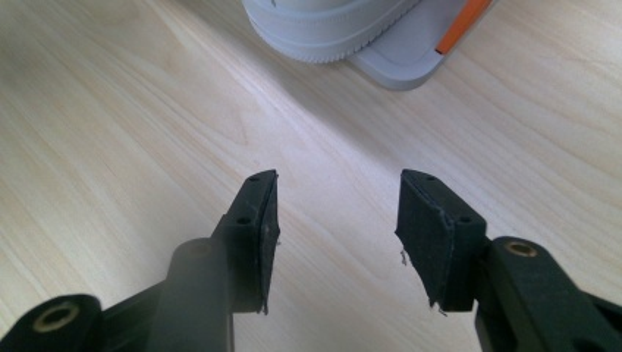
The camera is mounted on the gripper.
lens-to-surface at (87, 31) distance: 23 centimeters.
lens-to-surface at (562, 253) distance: 17 centimeters.
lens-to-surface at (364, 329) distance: 17 centimeters.
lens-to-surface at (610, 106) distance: 18 centimeters.
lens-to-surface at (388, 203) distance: 18 centimeters.
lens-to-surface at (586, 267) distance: 17 centimeters.
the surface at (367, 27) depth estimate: 17 centimeters.
